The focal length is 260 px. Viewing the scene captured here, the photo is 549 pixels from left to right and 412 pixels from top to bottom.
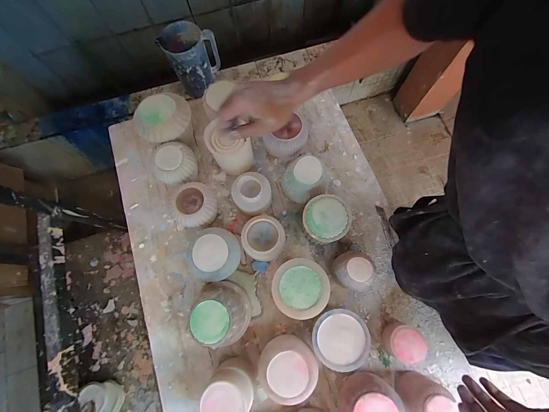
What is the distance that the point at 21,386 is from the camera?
1086mm

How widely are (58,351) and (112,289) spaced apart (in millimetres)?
365

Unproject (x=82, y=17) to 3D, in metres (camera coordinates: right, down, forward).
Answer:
(-0.860, -0.847, 1.154)

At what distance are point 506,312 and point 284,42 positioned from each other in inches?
66.57

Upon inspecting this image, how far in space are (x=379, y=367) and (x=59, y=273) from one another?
804 mm

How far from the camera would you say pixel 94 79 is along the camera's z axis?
1355 mm

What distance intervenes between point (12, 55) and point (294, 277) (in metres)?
1.668

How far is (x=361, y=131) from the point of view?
147.1 cm

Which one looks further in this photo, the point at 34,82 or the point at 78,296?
the point at 34,82

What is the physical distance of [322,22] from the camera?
1506mm

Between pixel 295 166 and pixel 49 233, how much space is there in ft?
2.252

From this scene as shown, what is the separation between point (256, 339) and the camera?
20.85 inches

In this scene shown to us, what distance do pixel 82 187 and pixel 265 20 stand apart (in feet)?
4.442

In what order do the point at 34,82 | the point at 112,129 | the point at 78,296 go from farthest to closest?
1. the point at 34,82
2. the point at 78,296
3. the point at 112,129

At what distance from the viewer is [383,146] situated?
1.455 metres

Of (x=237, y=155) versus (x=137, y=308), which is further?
(x=137, y=308)

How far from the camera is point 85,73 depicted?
1.301 meters

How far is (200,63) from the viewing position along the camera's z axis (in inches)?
39.04

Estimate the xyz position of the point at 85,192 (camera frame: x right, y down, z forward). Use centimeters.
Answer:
(-100.2, -7.0, 136.6)

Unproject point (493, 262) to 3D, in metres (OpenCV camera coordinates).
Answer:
(0.255, 0.066, 0.300)

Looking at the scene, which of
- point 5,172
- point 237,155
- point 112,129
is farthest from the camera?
point 5,172

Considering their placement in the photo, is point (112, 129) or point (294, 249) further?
point (112, 129)

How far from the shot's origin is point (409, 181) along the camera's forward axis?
1.394m
